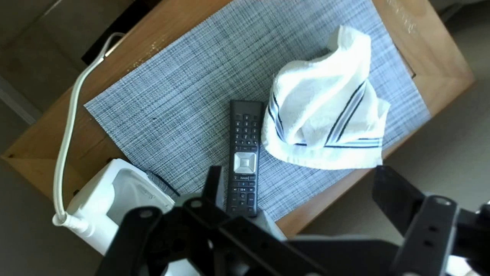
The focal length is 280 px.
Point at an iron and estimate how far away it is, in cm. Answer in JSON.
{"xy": [102, 209], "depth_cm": 35.3}
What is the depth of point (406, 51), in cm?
44.7
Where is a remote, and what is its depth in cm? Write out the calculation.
Location: (244, 157)
Endpoints: (229, 158), (259, 159)
Apparent span = √((259 − 229)² + (159 − 158)²) = 30 px
Actual span ≈ 4.5 cm
Depth = focal length × actual span ÷ apparent span = 280 × 4.5 ÷ 30 = 42.0 cm
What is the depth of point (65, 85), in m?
1.027
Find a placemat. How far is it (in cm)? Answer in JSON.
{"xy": [184, 95], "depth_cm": 43.2}
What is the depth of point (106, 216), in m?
0.355
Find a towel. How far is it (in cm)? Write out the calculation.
Location: (329, 114)
Endpoints: (318, 169), (339, 26)
Apparent span = √((339 − 318)² + (169 − 26)²) = 145 px
Actual span ≈ 21.3 cm
Depth = focal length × actual span ÷ apparent span = 280 × 21.3 ÷ 145 = 41.1 cm
